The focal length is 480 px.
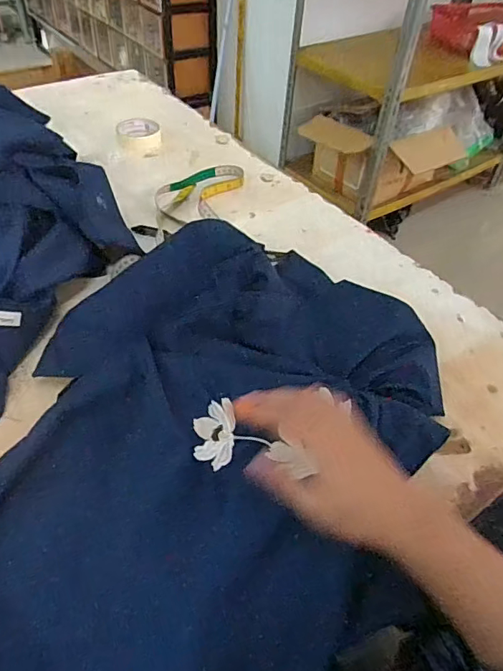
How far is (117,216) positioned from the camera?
0.67 meters

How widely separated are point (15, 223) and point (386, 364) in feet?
1.41

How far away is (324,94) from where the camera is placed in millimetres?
1776

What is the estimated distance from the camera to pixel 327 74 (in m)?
1.74

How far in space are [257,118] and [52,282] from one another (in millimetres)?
1724

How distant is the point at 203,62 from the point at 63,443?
2135 millimetres

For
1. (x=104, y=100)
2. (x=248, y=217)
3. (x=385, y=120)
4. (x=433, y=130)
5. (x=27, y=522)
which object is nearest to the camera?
(x=27, y=522)

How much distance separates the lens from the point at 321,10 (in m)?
1.64

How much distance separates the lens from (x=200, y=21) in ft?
6.65

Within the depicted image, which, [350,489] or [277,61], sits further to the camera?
[277,61]

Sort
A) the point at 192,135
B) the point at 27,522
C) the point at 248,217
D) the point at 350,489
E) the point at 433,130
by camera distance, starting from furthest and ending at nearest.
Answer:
the point at 433,130 → the point at 192,135 → the point at 248,217 → the point at 27,522 → the point at 350,489

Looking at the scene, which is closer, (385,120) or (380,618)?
(380,618)

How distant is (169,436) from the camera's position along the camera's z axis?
0.44m

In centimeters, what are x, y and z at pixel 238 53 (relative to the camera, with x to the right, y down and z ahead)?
(-5.2, -116.9, 200.6)

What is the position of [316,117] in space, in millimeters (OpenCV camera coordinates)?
(246, -826, 1839)

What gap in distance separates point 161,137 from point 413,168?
1.19 metres

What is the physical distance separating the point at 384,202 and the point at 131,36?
4.790 feet

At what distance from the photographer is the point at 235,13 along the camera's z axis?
192.6 cm

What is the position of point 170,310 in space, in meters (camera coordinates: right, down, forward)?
(-0.092, -0.029, 0.546)

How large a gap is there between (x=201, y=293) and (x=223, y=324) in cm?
5.4

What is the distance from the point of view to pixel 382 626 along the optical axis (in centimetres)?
35.3

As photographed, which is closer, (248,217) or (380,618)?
(380,618)

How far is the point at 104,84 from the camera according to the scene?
112.0 centimetres
